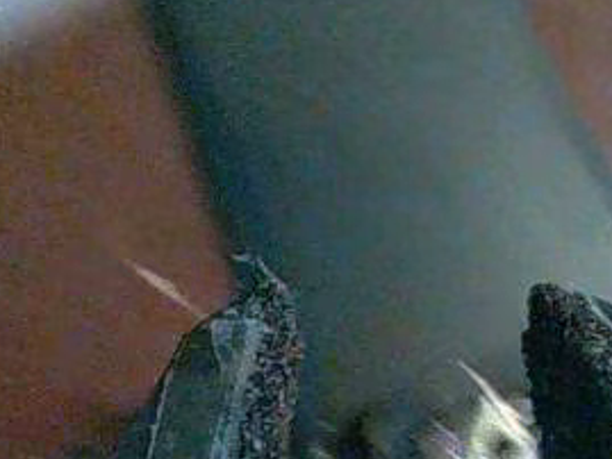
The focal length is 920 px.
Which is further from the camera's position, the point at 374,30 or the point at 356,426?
the point at 374,30

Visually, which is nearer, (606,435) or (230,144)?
(606,435)

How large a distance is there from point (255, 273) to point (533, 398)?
38 mm

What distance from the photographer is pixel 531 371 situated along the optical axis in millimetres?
112

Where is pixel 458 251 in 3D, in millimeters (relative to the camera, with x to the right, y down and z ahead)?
(21, 3, 125)

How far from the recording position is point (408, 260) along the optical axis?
0.123 m

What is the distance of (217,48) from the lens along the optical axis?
0.137m

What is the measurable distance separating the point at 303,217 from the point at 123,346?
0.029 meters

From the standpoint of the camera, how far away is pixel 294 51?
0.138 meters

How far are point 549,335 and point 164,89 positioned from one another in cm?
6.6

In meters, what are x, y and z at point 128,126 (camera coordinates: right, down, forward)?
(-0.025, -0.015, 0.131)

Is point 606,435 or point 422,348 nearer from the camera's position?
point 606,435

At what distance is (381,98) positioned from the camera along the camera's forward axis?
0.444 ft

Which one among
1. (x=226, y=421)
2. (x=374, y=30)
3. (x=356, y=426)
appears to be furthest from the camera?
(x=374, y=30)

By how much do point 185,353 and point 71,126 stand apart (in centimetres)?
5.3

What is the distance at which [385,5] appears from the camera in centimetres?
14.3

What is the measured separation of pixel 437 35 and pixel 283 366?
0.072 metres

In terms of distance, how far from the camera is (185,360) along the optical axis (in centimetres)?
8.7

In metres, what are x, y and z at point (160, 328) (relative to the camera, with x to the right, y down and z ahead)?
(-0.019, 0.013, 0.118)

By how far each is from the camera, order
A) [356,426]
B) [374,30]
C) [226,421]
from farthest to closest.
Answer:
1. [374,30]
2. [356,426]
3. [226,421]

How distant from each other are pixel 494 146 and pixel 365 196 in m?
0.022

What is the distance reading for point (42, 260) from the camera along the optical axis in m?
0.121

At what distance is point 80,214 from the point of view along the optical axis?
0.407ft
